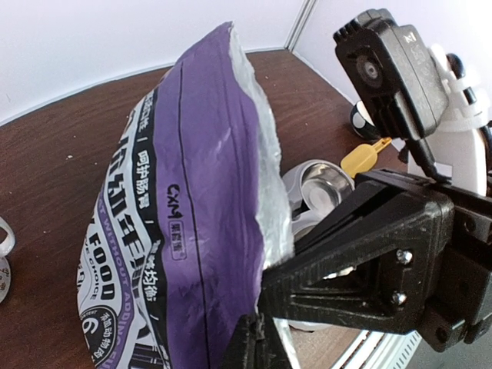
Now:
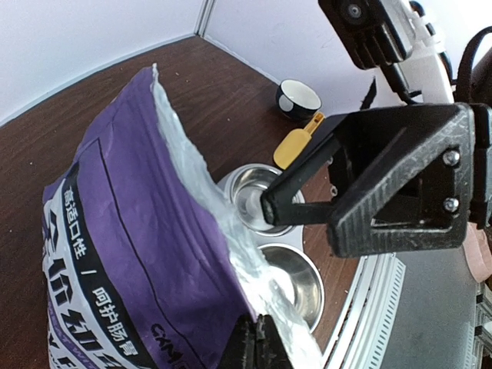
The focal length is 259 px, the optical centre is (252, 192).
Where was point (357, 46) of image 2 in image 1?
moved
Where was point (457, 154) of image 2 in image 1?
moved
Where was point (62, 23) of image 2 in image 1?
[175, 11]
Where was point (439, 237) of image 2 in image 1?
moved
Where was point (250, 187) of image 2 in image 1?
[317, 181]
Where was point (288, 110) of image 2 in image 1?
[360, 127]
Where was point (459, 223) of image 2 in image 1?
moved
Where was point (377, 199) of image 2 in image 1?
moved
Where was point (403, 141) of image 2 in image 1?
moved
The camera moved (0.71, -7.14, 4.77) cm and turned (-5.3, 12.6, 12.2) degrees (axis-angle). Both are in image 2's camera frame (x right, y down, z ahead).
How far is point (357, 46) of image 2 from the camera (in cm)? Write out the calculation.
Same point in image 1: it moved, so can't triangulate
Depth by eye: about 11.5 cm
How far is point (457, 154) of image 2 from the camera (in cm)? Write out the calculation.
Same point in image 1: it moved, so can't triangulate
Depth by eye: about 8.3 cm
